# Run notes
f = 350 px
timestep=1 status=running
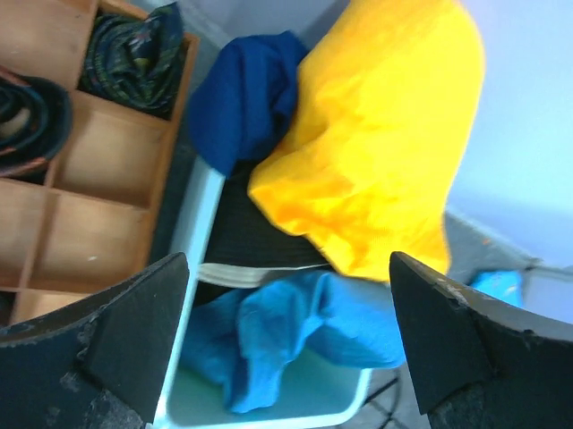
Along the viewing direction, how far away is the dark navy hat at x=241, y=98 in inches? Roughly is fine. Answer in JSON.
{"answer_in": 9}
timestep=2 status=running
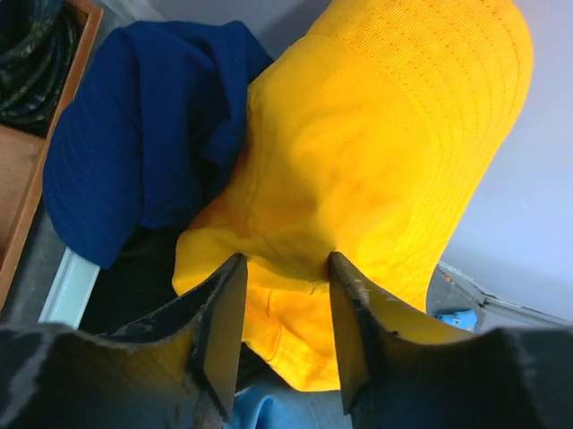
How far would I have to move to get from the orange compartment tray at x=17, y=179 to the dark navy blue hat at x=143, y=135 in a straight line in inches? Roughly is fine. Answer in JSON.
{"answer_in": 6}
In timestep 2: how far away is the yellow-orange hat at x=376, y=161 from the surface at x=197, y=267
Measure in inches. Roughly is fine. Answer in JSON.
{"answer_in": 4}
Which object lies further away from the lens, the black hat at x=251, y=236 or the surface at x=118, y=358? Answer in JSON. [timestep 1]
{"answer": "black hat at x=251, y=236"}
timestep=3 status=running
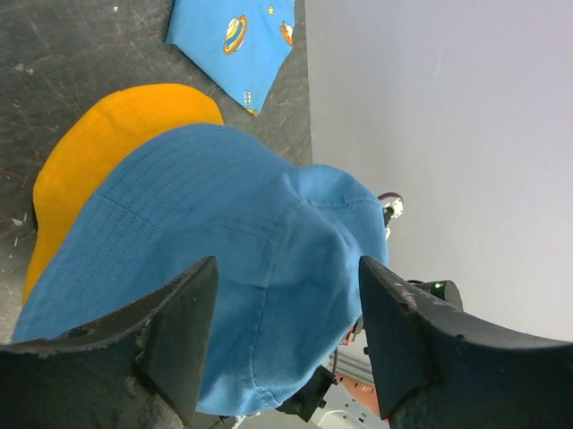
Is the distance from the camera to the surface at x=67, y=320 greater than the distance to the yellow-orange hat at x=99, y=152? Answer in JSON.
{"answer": false}
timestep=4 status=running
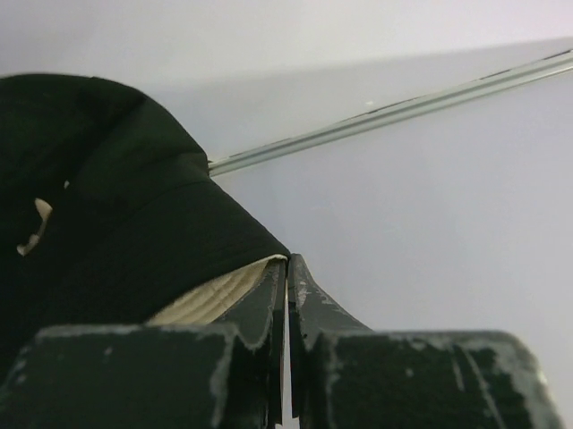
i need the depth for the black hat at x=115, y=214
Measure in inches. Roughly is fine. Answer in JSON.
{"answer_in": 7}
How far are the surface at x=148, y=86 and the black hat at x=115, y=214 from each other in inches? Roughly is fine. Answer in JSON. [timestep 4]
{"answer_in": 14}
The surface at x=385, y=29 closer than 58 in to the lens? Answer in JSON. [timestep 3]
{"answer": true}
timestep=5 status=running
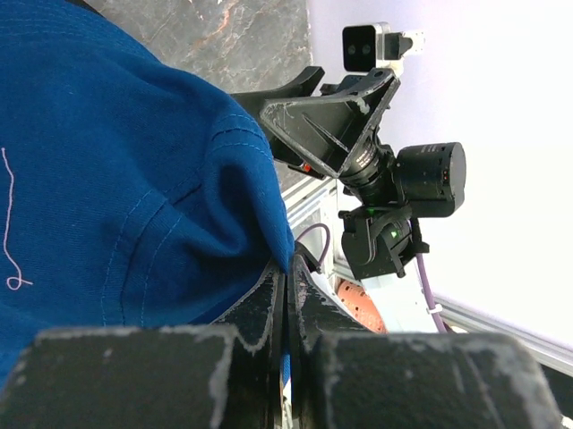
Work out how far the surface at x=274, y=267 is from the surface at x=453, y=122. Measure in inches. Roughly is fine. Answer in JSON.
{"answer_in": 21}
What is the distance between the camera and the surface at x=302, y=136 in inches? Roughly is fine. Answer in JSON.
{"answer_in": 10}
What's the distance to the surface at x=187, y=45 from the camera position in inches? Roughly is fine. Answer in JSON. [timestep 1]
{"answer_in": 13}
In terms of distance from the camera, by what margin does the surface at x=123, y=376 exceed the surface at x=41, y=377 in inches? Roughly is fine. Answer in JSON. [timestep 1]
{"answer_in": 1}
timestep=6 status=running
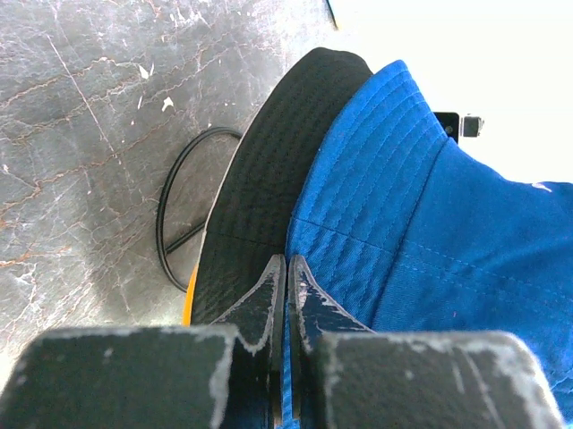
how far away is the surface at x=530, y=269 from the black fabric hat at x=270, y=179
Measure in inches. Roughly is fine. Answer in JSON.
{"answer_in": 5}
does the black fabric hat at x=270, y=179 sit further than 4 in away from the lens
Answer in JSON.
{"answer": true}
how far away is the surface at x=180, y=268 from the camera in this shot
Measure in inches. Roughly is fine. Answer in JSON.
{"answer_in": 11}
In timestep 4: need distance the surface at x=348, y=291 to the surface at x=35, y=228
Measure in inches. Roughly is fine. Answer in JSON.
{"answer_in": 27}
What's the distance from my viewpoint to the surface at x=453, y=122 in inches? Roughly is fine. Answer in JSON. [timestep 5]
{"answer_in": 22}
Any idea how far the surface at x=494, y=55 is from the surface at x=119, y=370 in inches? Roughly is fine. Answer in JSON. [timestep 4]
{"answer_in": 29}
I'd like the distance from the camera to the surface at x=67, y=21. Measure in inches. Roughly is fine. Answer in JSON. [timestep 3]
{"answer_in": 12}
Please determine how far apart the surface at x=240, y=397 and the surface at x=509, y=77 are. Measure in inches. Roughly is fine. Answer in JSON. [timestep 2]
{"answer_in": 8}
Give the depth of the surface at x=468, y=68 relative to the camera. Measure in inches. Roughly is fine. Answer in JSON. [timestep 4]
{"answer_in": 25}
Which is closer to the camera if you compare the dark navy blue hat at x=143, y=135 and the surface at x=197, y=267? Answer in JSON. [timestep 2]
{"answer": "dark navy blue hat at x=143, y=135"}
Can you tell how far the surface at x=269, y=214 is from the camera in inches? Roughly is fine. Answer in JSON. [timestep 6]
{"answer_in": 6}
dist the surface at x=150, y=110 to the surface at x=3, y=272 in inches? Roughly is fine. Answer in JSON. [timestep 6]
{"answer_in": 5}
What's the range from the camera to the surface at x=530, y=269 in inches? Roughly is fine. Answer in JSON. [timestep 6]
{"answer_in": 7}
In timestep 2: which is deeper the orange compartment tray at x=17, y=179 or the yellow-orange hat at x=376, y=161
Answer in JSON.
{"answer": "orange compartment tray"}
